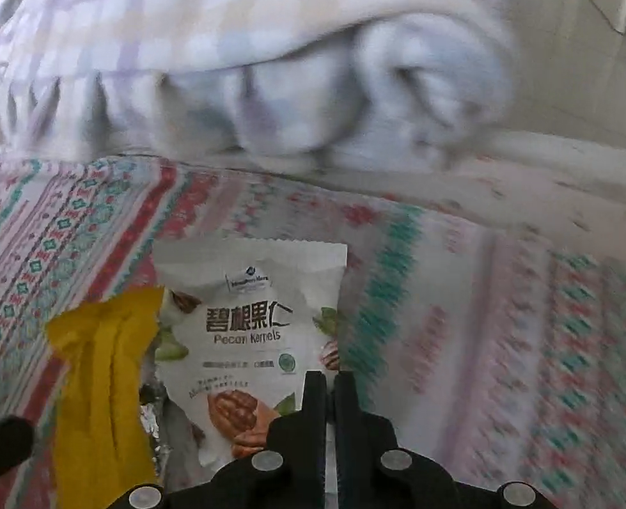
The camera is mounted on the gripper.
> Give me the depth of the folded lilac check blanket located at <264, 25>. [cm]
12.9 cm
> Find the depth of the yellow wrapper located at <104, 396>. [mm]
144 mm
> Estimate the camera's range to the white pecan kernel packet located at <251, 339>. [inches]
5.6 in
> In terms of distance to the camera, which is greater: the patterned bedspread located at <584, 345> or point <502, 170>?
Point <502, 170>
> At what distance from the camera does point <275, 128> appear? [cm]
17.7 cm
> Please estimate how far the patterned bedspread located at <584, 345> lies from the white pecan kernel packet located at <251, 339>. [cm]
14.4 cm
